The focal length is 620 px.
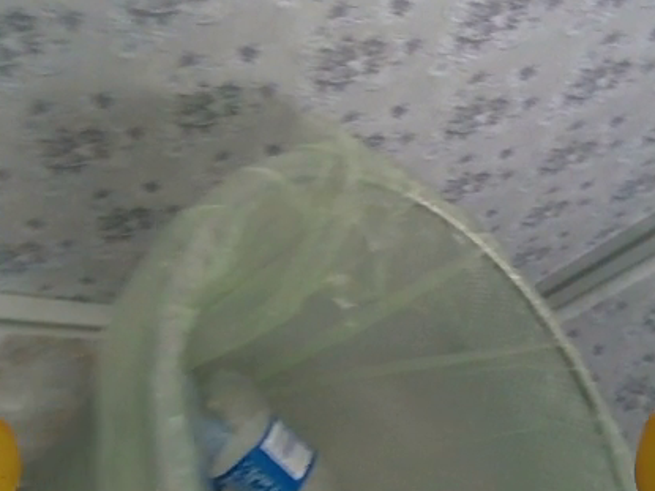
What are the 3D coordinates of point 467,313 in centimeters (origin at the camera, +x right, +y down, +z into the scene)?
(8.5, 4.1, 38.1)

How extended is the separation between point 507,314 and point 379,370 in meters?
0.101

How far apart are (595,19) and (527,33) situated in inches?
1.72

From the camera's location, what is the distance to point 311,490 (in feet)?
1.341

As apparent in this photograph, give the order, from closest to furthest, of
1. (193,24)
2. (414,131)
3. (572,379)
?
(193,24), (572,379), (414,131)

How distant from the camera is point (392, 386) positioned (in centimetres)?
42.6

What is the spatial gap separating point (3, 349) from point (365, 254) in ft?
0.917

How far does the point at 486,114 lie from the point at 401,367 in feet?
0.603

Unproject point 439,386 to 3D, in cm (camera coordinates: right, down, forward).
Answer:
(7.2, 9.0, 40.3)

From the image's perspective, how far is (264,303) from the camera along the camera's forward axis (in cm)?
37.1

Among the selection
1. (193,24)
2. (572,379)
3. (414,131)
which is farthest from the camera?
(414,131)

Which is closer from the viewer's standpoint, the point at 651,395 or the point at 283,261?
the point at 283,261

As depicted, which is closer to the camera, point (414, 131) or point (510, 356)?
point (510, 356)

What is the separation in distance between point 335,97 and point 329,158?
0.314 feet

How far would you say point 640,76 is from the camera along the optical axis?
43.2 centimetres

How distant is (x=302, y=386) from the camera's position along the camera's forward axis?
46.2cm

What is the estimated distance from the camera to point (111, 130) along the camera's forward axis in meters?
0.366

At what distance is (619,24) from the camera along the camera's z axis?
383 mm

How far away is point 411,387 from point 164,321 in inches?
9.83

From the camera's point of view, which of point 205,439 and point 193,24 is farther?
point 205,439

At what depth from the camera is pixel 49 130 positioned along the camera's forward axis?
0.353 metres

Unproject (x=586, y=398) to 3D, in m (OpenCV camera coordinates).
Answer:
(0.141, 0.084, 0.344)

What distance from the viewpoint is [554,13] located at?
1.192 ft
